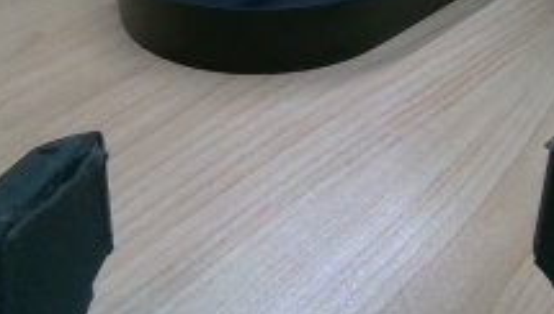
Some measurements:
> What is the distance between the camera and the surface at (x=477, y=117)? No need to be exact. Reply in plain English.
The surface at (x=477, y=117) lies at roughly 215 millimeters from the camera.
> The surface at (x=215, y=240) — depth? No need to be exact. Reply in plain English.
In camera coordinates, the surface at (x=215, y=240) has a depth of 173 millimeters.
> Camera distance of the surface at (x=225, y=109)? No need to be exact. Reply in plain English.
From the lens, the surface at (x=225, y=109) is about 222 millimeters away.
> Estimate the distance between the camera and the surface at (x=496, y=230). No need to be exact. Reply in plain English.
Seen from the camera, the surface at (x=496, y=230) lies at a depth of 174 millimeters.
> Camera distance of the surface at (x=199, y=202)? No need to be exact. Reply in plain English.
The depth of the surface at (x=199, y=202) is 185 millimeters.
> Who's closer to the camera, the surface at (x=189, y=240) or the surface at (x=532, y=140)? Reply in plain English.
Comparing how far the surface at (x=189, y=240) and the surface at (x=532, y=140) are from the camera, the nearer is the surface at (x=189, y=240).
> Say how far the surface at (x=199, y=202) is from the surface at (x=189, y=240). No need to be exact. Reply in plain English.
The straight-line distance between the surface at (x=199, y=202) and the surface at (x=189, y=240) is 16 millimeters.
